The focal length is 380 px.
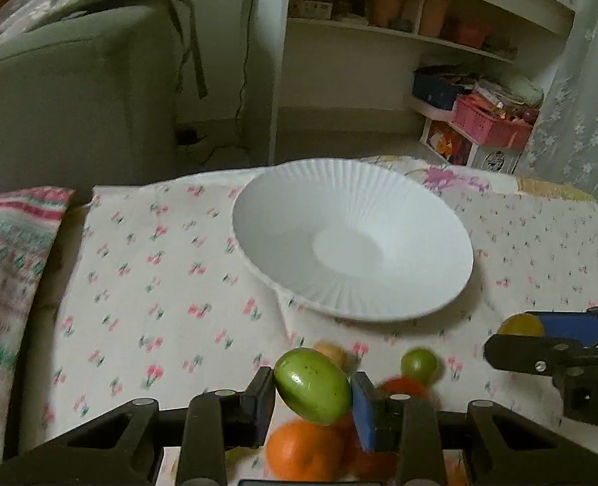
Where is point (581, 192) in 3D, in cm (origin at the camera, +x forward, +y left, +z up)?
(56.0, -52.6, 11.4)

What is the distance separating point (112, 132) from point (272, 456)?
1.093 ft

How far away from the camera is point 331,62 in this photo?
122.8 cm

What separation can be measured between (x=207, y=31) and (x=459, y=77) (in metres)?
0.867

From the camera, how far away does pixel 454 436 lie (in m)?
0.083

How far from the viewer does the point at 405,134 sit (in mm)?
1480

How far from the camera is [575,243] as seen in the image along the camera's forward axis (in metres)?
0.431

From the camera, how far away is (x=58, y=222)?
1.012 feet

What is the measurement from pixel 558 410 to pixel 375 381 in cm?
16.9

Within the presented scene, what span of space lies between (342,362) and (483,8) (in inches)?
59.20

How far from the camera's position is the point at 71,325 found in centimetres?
25.8

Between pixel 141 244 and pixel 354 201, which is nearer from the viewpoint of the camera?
pixel 141 244

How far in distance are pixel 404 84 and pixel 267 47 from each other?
73.0 cm

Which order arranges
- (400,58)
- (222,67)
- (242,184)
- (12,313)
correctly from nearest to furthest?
(12,313)
(242,184)
(222,67)
(400,58)

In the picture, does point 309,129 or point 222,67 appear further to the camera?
point 309,129

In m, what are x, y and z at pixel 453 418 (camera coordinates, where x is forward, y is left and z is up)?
(0.087, -0.042, -0.046)

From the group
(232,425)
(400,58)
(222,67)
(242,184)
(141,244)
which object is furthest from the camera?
(400,58)

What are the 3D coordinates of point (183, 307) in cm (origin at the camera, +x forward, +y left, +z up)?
(28.6, 9.2, -4.9)

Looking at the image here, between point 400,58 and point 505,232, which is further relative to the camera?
point 400,58

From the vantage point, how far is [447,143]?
51.44 inches

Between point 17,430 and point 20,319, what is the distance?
83 millimetres

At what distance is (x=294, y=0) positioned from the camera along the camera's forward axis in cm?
91.7

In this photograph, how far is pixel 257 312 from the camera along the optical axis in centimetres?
28.8
